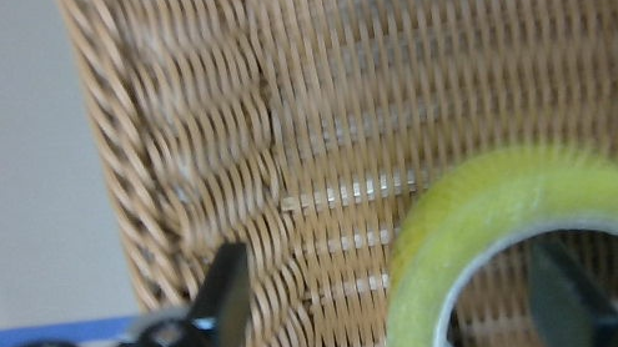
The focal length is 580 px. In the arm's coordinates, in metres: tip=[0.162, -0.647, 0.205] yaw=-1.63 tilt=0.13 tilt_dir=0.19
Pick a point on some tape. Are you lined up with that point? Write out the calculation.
Tape: at (547, 192)
Spot straight below the gripper: (387, 204)
Gap right in the image ≈ 0.047 m
Gap up in the image ≈ 0.017 m
Image right, in the arm's axes = (cos(yaw), sin(yaw)) = (cos(-1.63), sin(-1.63)) = (-0.059, -0.998)
Image up, in the arm's axes = (-sin(yaw), cos(yaw)) = (0.998, -0.059)
Move = gap right * image right + gap up * image up = 0.047 * (-0.059, -0.998) + 0.017 * (0.998, -0.059) = (0.014, -0.048) m
Goal = tip + move = (0.162, -0.647) + (0.014, -0.048) = (0.176, -0.695) m
Distance to move = sqrt(0.014^2 + (-0.048)^2) = 0.050 m
Lined up (within 0.02 m)? 0.050 >= 0.02, so no
